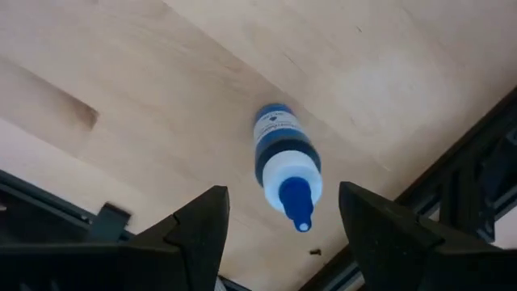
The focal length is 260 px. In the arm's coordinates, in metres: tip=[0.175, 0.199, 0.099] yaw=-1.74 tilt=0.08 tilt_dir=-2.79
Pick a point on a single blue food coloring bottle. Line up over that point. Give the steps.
Single blue food coloring bottle: at (284, 162)
Going straight down, the gripper lands at: (282, 180)
Gap right in the picture ≈ 0.001 m
Gap up in the picture ≈ 0.003 m
Picture right, in the arm's axes = (cos(yaw), sin(yaw)) = (cos(-1.74), sin(-1.74)) = (-0.168, -0.986)
Picture up, in the arm's axes = (-sin(yaw), cos(yaw)) = (0.986, -0.168)
Move = gap right * picture right + gap up * picture up = 0.001 * (-0.168, -0.986) + 0.003 * (0.986, -0.168) = (0.003, -0.001) m
New position = tip + move = (0.175, 0.199) + (0.003, -0.001) = (0.178, 0.198) m
Distance to move = sqrt(0.003^2 + (-0.001)^2) = 0.003 m
Lined up before moving (within 0.02 m)? 0.003 < 0.02, so yes
